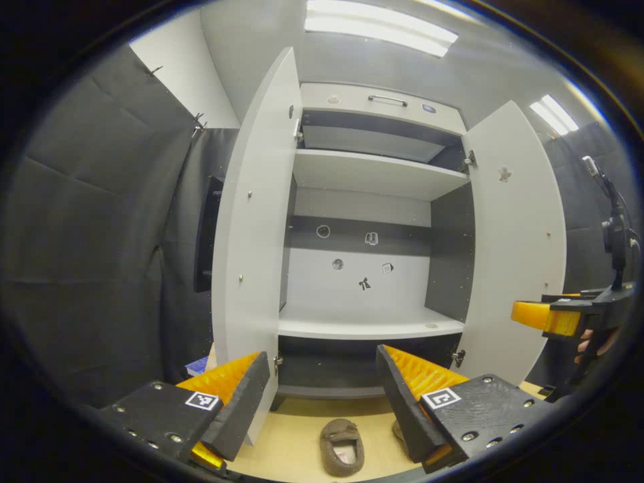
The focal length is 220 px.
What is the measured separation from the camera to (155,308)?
79.9 cm

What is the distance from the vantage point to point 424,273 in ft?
2.254

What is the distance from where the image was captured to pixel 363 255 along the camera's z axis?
67.9cm

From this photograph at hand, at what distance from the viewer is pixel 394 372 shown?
10.1cm

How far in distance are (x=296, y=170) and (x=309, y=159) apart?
0.076 meters

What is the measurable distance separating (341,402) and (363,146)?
944 millimetres

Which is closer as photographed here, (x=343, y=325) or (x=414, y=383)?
(x=414, y=383)

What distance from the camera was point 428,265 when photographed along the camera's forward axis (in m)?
0.685

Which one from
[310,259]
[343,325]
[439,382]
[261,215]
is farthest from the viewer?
[310,259]

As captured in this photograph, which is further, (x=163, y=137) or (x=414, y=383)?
(x=163, y=137)

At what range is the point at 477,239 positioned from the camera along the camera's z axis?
0.440 metres

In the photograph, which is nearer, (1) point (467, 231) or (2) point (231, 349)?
(2) point (231, 349)

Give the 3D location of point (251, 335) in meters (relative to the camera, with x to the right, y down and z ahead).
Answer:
(-0.087, 0.131, 0.231)

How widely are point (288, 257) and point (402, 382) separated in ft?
1.888

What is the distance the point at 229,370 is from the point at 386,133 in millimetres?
751

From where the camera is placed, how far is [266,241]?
0.977ft

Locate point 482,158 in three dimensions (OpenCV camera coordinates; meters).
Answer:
(0.427, -0.250, 0.406)

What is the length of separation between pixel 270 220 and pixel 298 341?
0.521 metres

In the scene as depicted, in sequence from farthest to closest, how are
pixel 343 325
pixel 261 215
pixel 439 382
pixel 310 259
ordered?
pixel 310 259
pixel 343 325
pixel 261 215
pixel 439 382

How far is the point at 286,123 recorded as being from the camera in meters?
0.338

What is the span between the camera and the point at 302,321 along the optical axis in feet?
1.517

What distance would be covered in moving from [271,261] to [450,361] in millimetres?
561

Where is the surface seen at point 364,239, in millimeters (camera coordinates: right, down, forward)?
(138, -9, 682)
